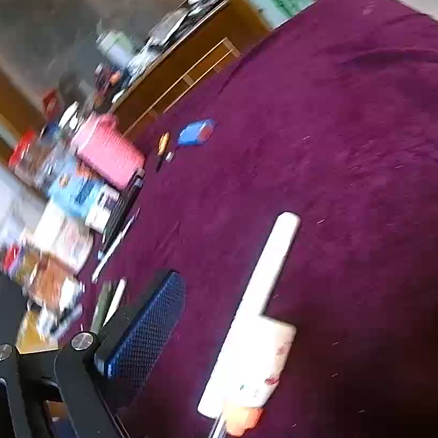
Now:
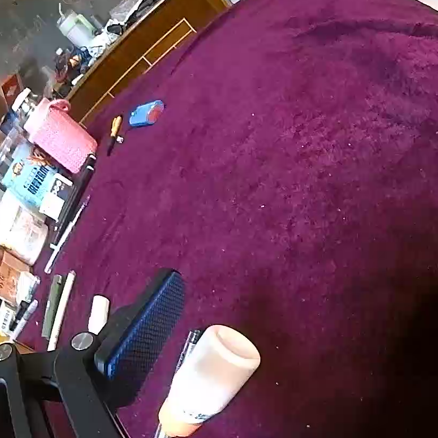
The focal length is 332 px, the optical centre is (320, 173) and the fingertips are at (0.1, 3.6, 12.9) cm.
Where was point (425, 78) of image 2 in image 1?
out of view
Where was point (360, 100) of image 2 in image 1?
[407, 126]
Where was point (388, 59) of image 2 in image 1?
[431, 88]
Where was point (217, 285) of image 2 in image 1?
[277, 291]
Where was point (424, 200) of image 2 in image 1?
out of view
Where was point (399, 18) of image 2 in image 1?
out of view
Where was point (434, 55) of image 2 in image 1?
out of view
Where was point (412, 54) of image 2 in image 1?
out of view
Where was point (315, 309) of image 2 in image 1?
[370, 311]
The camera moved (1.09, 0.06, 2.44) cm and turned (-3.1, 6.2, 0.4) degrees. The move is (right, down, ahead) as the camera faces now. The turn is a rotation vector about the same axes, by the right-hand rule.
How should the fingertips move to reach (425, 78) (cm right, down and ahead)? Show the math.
In image 1: out of view, so can't triangulate
Depth: about 18.0 cm
Right of the camera: about 6.1 cm
Down from the camera: about -5.5 cm
From the fingertips = (right, down, depth) - fingertips = (6.1, -5.5, 18.0) - (0.1, 3.6, 12.9) = (6.0, -9.1, 5.1) cm
Is that point where the fingertips would close? no
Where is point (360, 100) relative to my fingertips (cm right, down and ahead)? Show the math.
In image 1: (407, 126)
Lens distortion: too large to triangulate
Depth: about 20.8 cm
Right of the camera = (x - centre x) * depth / focal length = (360 - 320) * 20.8 / 332 = 2.5 cm
Down from the camera = (y - centre y) * depth / focal length = (100 - 173) * 20.8 / 332 = -4.6 cm
From the fingertips = (right, down, depth) - fingertips = (2.5, -4.6, 20.8) - (0.1, 3.6, 12.9) = (2.4, -8.2, 7.9) cm
Is that point where the fingertips would close? no
